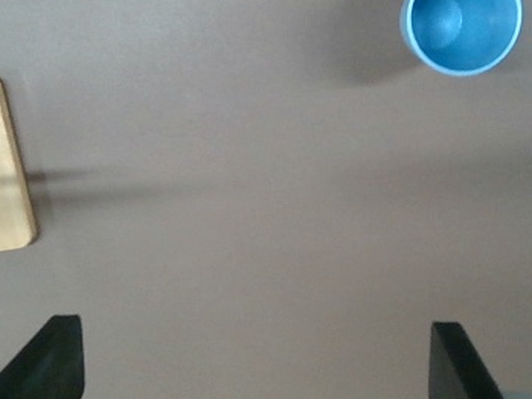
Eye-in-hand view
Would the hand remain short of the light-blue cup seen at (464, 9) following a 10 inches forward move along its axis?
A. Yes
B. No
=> A
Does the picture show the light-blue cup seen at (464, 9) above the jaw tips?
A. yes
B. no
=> A
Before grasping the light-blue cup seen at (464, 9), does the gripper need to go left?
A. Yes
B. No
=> B
